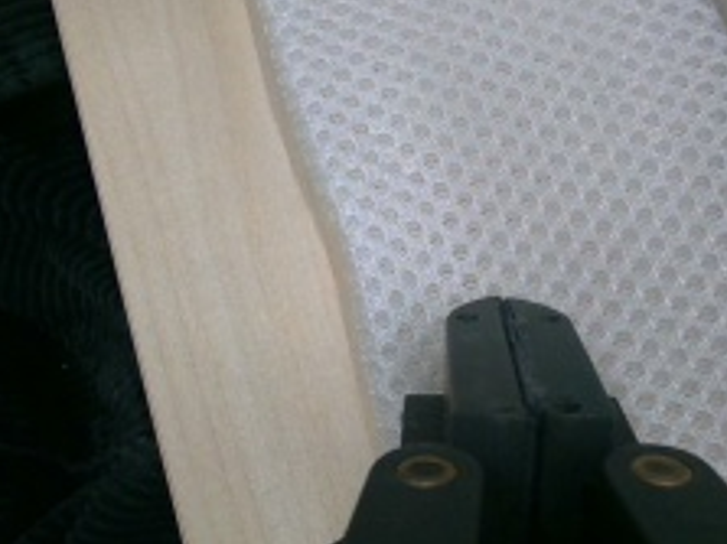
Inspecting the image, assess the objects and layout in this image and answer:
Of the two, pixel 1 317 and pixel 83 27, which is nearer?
pixel 83 27

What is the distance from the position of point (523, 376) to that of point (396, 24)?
0.077m

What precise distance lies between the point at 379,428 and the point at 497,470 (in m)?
0.047

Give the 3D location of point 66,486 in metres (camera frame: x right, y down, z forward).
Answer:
(-0.066, 0.048, 0.163)

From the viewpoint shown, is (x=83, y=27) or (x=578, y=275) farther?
(x=83, y=27)

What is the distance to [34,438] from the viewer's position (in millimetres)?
161

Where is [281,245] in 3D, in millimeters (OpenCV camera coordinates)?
(-13, -4, 123)

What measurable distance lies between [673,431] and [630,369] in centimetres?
1.1

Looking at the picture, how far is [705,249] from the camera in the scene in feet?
0.357

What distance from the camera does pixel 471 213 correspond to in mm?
118

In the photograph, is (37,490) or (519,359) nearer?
(519,359)

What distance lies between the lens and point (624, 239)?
4.40 inches

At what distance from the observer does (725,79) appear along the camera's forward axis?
115 mm

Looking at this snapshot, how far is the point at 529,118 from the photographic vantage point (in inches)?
4.72

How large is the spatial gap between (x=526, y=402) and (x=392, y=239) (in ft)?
0.178

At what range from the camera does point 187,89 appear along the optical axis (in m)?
0.133

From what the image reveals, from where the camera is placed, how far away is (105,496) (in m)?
0.144

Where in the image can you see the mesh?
(598, 135)
